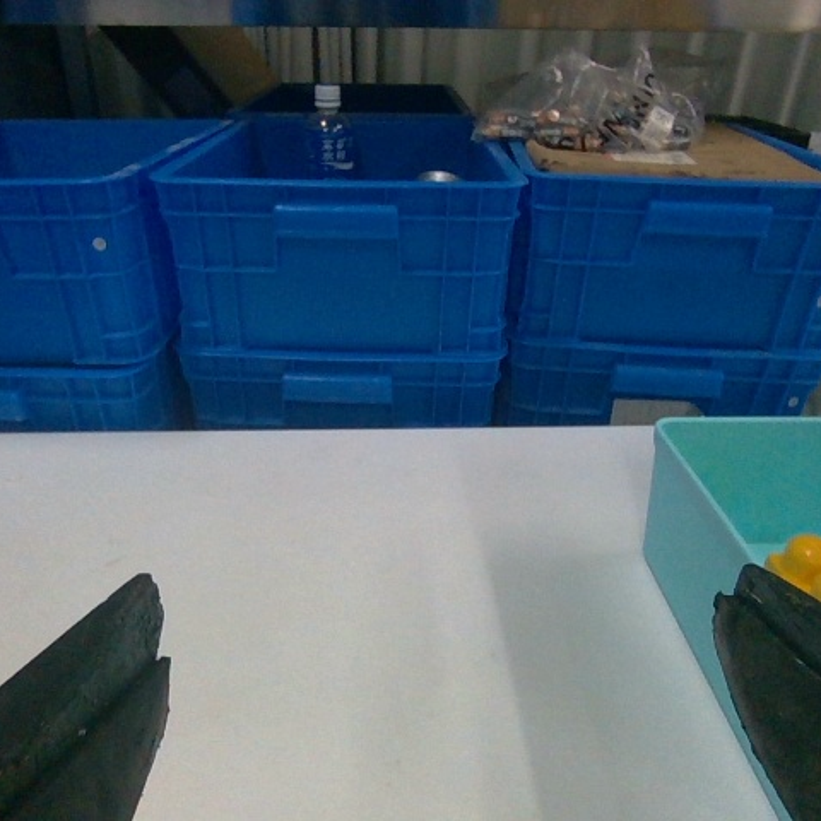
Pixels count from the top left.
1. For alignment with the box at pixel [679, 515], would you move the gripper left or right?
right
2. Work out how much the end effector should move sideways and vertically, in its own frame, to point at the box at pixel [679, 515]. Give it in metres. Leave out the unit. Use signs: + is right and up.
(0.166, -0.183)
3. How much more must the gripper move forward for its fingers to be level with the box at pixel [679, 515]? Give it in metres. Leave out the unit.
0.250
